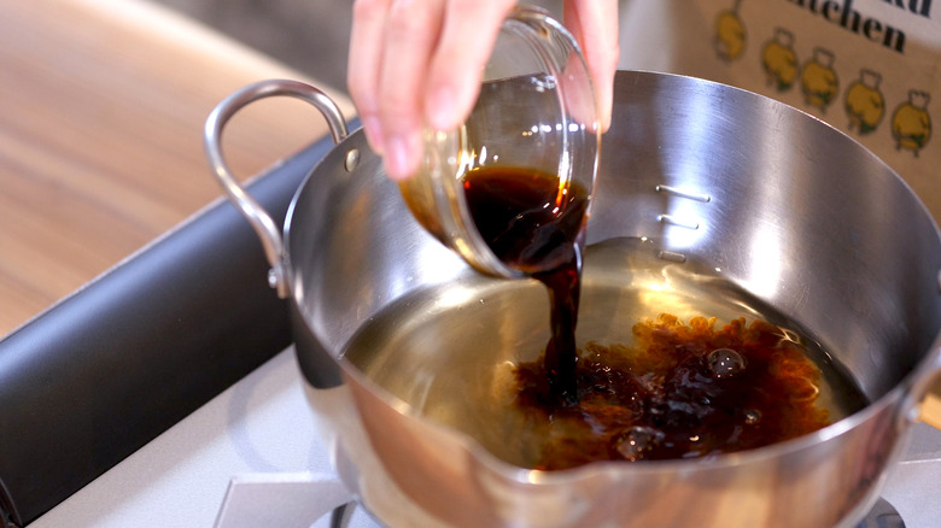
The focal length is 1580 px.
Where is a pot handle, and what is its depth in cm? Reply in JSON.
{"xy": [237, 188], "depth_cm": 47.5}
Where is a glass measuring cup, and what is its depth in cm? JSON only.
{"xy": [513, 136], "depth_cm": 58.0}
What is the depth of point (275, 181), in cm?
61.6
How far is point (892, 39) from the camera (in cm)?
65.1
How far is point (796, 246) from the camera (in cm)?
58.0
